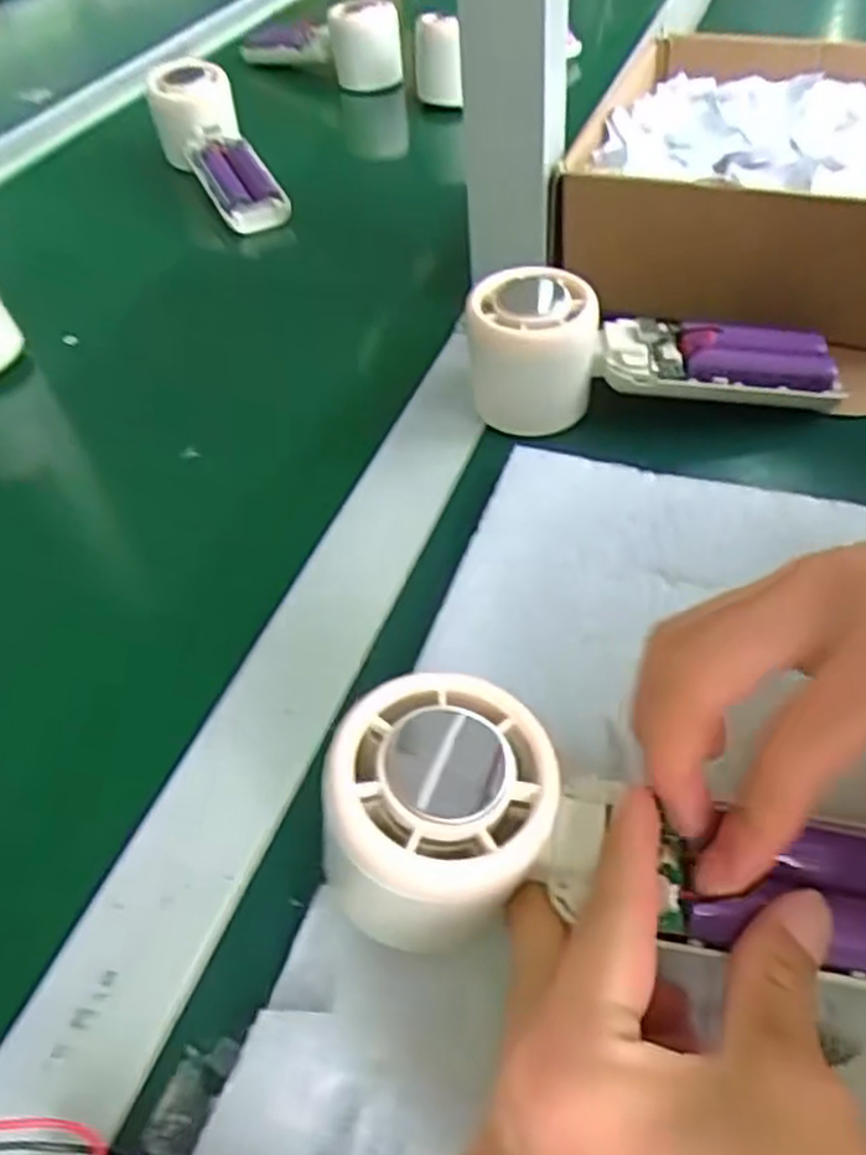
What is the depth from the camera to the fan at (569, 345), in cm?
36.7
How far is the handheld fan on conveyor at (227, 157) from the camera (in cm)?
58.0
